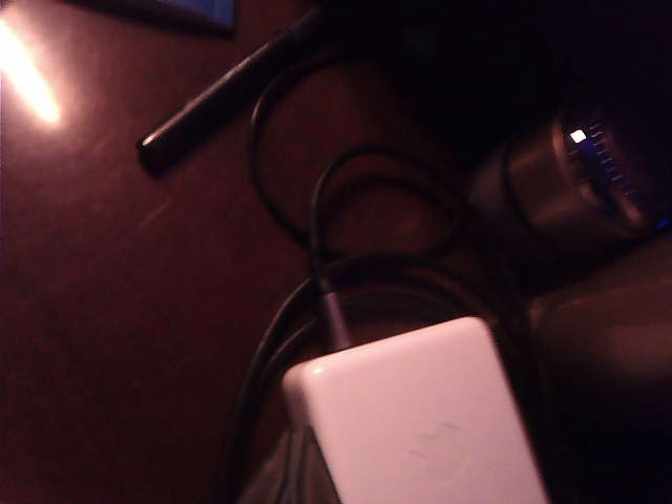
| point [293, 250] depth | 186 mm |
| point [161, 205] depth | 169 mm |
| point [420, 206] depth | 222 mm |
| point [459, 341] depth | 172 mm |
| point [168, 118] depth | 178 mm |
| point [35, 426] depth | 133 mm |
